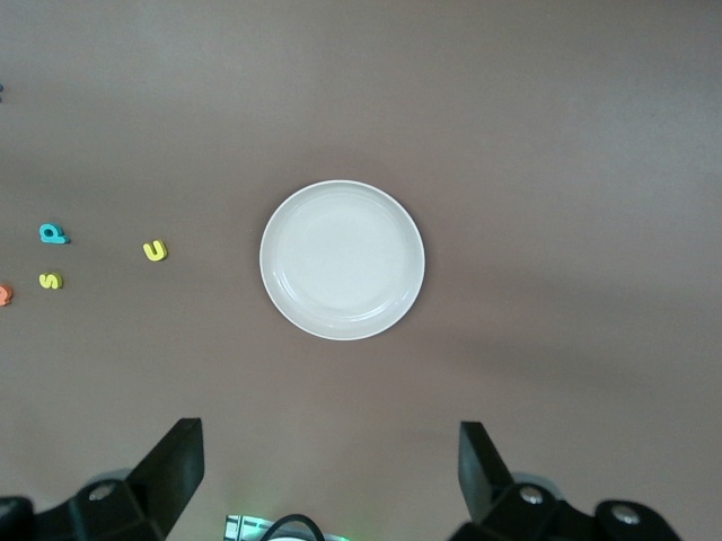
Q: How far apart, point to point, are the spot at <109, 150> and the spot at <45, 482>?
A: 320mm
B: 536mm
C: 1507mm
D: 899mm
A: B
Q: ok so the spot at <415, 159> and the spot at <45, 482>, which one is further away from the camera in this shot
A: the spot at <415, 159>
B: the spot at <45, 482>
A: B
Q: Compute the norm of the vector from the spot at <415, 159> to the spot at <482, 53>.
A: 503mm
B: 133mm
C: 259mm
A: B
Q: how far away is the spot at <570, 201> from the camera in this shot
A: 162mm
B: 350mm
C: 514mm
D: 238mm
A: C
